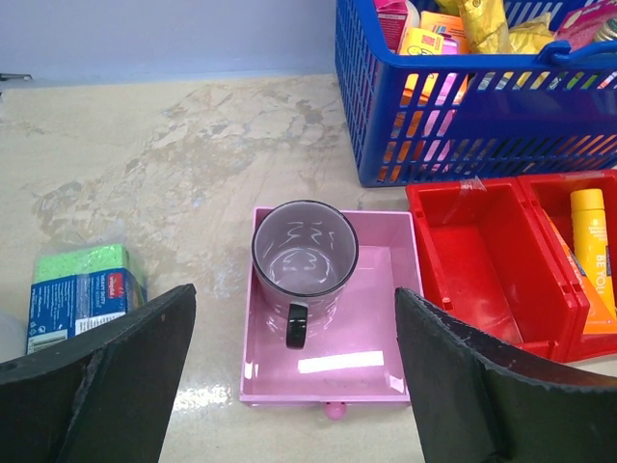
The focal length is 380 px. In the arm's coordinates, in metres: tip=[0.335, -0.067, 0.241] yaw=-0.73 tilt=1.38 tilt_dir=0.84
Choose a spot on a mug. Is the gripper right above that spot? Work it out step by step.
Mug: at (305, 241)
Spot straight below the gripper: (290, 387)
Gap right in the picture ~ 0.009 m
Gap up in the picture ~ 0.129 m
Picture right, in the arm's axes = (cos(yaw), sin(yaw)) = (cos(-0.73), sin(-0.73)) = (0.745, -0.667)
Picture up, in the arm's axes = (-sin(yaw), cos(yaw)) = (0.667, 0.745)
Move = gap right * picture right + gap up * picture up = 0.009 * (0.745, -0.667) + 0.129 * (0.667, 0.745) = (0.093, 0.090) m
Goal = tip + move = (0.335, -0.067) + (0.093, 0.090) = (0.428, 0.023) m
Distance to move = sqrt(0.093**2 + 0.090**2) = 0.129 m
Lined up (within 0.02 m)? 0.129 >= 0.02, so no
